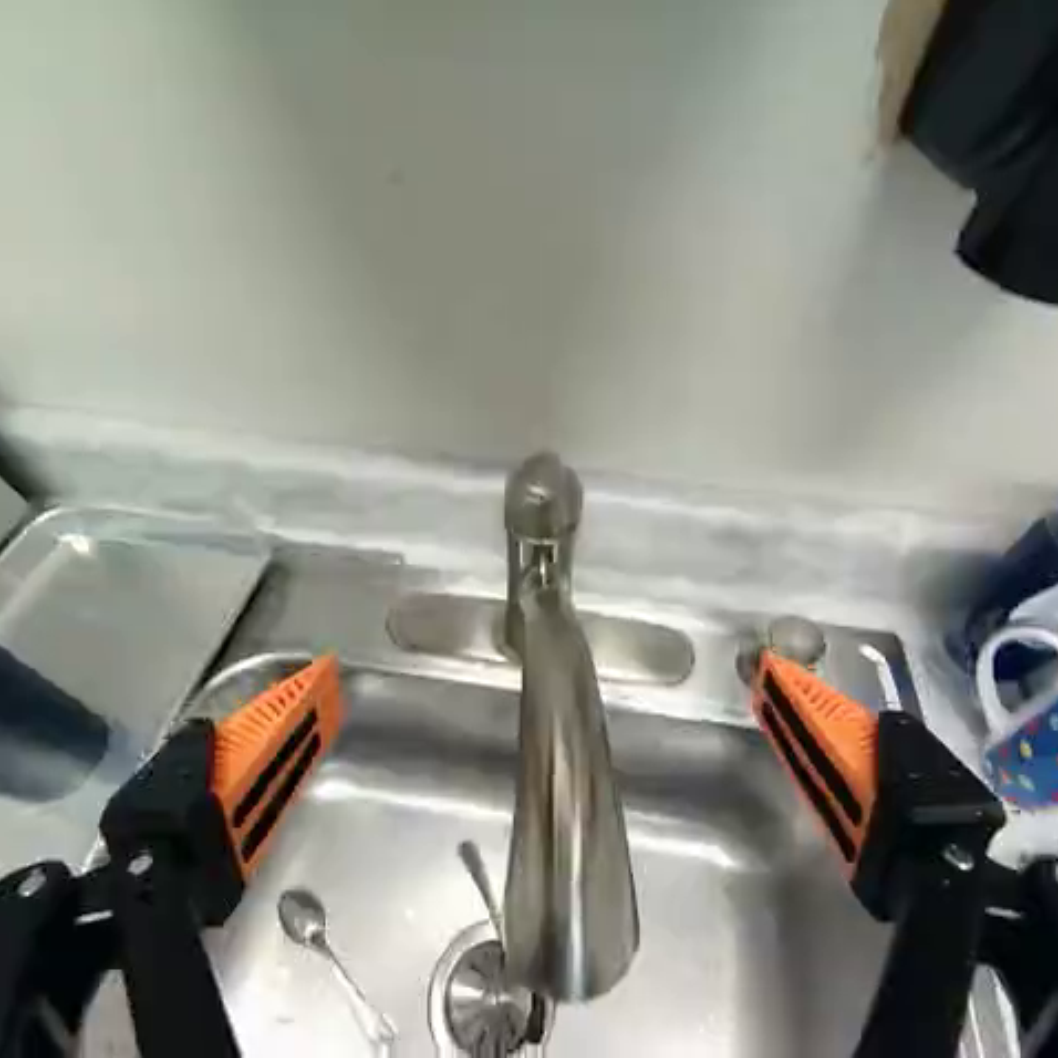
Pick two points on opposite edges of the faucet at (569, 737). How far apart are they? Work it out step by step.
Real size ~ 23.1 cm
Edges: (569, 470), (569, 1001)
Size in pixels = 1001 - 470 = 531 px
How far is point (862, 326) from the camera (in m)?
0.316
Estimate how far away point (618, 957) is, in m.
0.182
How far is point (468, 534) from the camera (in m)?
0.484
